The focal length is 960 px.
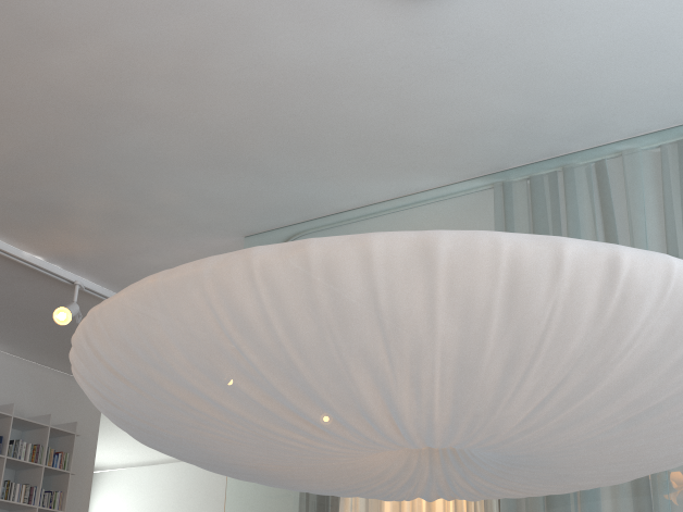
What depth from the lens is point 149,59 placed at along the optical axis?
9.74ft

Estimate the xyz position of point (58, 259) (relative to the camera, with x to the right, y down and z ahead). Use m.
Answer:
(-1.28, 0.02, 4.40)

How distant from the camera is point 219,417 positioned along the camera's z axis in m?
1.70

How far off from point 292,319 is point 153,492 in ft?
23.8

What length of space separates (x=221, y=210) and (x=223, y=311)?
246 centimetres

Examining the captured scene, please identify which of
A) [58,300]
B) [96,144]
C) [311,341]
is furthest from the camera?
[58,300]

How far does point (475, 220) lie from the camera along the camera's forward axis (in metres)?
3.52

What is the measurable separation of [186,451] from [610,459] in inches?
33.3

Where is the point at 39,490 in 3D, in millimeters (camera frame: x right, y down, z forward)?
(-1682, 1311, 5415)

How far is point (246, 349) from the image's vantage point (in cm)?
150

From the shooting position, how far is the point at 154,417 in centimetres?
181

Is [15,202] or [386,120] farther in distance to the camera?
[15,202]

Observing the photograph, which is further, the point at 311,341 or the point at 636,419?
the point at 636,419

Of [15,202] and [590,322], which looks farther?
[15,202]

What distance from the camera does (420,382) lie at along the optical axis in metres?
1.50

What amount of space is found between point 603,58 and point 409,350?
176 cm

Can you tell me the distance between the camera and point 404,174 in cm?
358

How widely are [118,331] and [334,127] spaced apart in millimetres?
1804

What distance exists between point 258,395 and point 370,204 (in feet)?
7.45

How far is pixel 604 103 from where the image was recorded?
311 cm

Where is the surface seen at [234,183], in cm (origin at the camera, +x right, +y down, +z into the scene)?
(-41, -28, 368)

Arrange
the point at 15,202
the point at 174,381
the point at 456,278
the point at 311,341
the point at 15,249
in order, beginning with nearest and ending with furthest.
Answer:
the point at 456,278 → the point at 311,341 → the point at 174,381 → the point at 15,202 → the point at 15,249

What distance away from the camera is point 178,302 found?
1.50 m
